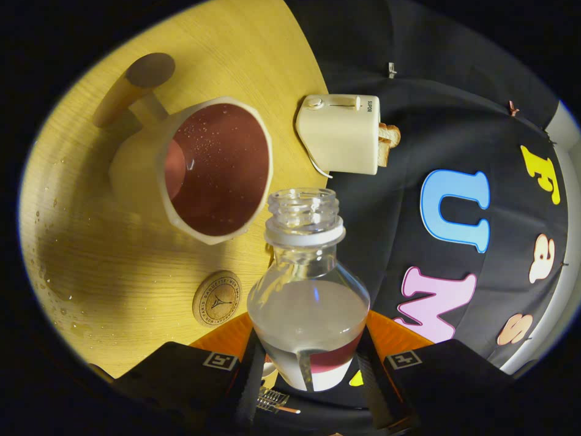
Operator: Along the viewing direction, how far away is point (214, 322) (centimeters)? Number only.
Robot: 22.4
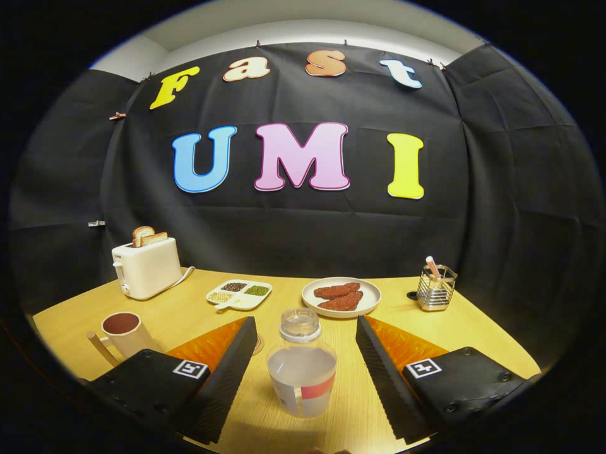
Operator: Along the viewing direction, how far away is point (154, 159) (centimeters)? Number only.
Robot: 74.9
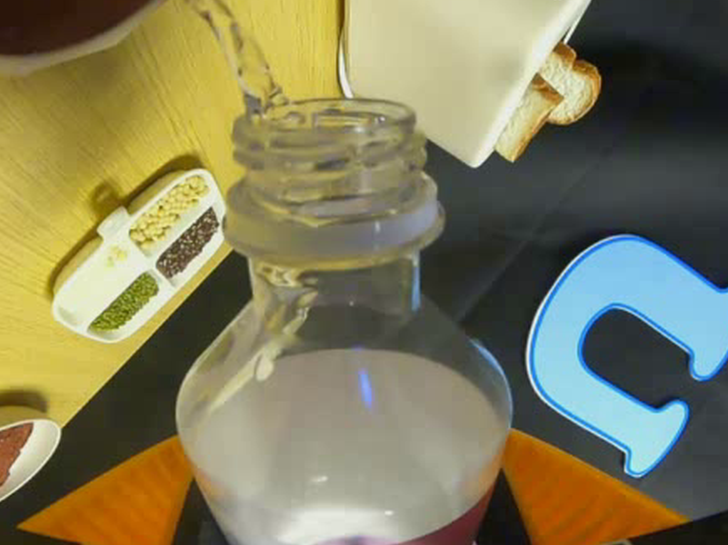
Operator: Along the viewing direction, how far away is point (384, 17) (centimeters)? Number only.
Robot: 34.9
